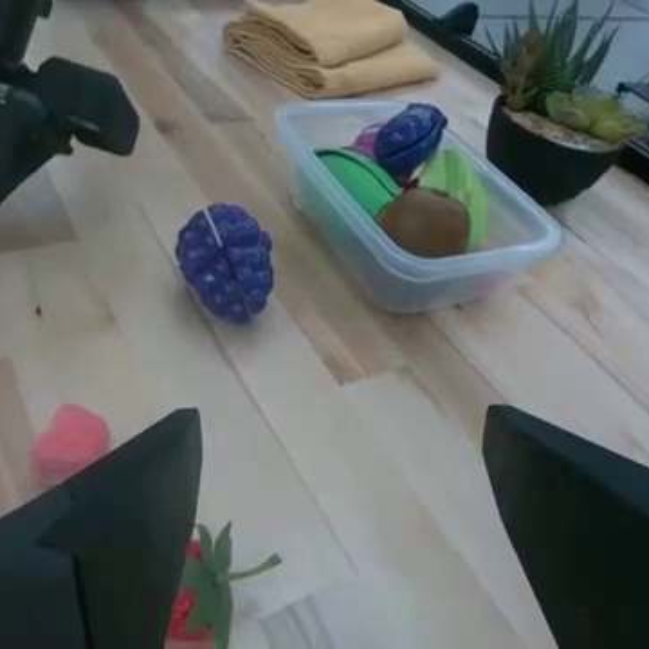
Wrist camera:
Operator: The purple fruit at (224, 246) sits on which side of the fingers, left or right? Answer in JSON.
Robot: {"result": "left"}
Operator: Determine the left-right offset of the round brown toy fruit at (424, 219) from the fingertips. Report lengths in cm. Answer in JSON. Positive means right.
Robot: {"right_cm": 5.9}
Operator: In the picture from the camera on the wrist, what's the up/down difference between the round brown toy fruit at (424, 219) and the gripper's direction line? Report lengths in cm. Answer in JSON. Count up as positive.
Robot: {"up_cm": 0.3}
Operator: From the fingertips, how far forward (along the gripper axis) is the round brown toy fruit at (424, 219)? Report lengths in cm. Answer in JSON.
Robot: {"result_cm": 20.7}
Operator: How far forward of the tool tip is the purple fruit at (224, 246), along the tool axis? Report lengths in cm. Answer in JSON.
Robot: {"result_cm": 18.9}
